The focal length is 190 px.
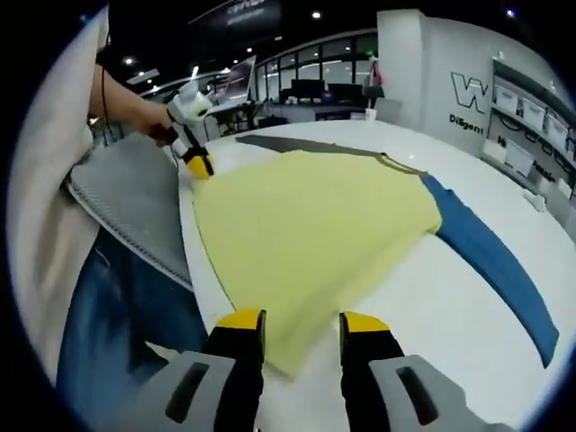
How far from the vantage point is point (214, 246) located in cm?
20.4

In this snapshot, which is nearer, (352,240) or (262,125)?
(352,240)

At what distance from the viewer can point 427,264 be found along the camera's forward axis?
6.82 inches

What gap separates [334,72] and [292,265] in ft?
15.63

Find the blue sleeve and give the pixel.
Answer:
[495, 261]

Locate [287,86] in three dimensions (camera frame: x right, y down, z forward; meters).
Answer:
(-0.328, -4.186, 4.643)

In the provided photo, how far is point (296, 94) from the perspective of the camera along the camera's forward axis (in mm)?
2448

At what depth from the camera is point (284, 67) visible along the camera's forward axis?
14.224 ft

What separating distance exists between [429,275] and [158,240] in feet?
0.98

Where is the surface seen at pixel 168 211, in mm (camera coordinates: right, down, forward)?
(-206, -23, 253)

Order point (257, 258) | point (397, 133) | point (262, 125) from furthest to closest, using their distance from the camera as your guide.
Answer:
point (262, 125)
point (397, 133)
point (257, 258)

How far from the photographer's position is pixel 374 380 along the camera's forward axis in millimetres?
46

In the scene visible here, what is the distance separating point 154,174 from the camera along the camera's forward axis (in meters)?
0.28

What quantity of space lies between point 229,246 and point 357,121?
1.06 m

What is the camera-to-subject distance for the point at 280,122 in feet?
8.56

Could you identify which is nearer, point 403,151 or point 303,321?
point 303,321

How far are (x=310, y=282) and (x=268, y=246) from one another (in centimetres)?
6.3

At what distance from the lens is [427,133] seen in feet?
6.48

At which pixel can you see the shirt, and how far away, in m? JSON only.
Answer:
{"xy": [306, 225], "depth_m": 0.230}
